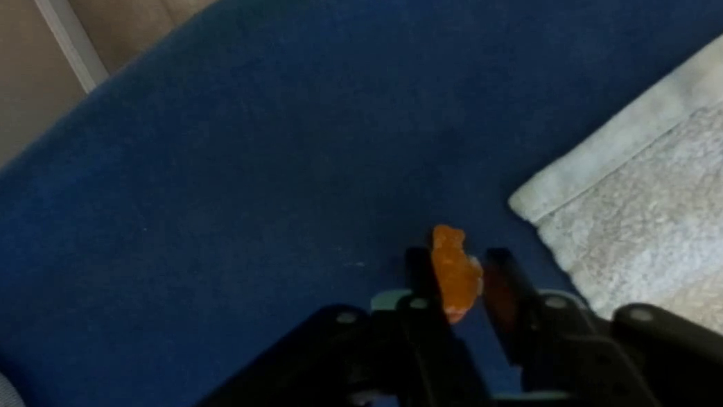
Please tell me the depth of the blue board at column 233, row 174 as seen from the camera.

Estimated at 7.3 inches.

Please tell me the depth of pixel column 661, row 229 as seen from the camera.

Estimated at 6.6 inches.

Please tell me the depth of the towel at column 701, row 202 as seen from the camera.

Estimated at 6.6 inches.

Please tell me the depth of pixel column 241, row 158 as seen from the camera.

Estimated at 7.2 inches.

